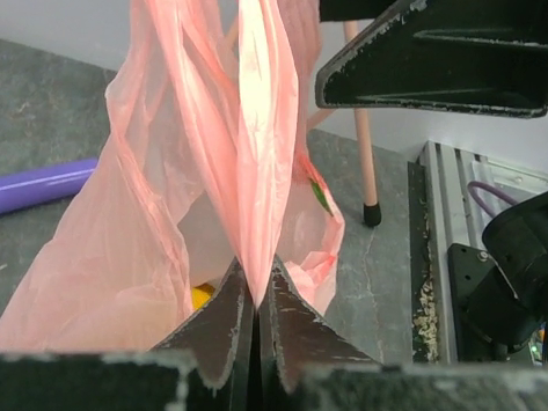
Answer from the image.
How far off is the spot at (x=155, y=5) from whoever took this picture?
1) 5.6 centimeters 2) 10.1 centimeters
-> 2
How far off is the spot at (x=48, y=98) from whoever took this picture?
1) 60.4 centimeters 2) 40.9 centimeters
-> 1
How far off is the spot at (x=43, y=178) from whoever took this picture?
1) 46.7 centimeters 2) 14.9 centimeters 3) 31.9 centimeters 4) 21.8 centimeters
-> 1
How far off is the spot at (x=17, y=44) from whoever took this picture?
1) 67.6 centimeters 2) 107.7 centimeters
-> 1
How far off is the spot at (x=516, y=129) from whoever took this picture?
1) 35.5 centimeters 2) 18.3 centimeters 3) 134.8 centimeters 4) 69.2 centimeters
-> 4
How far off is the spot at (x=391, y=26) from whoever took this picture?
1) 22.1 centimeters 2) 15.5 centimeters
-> 2
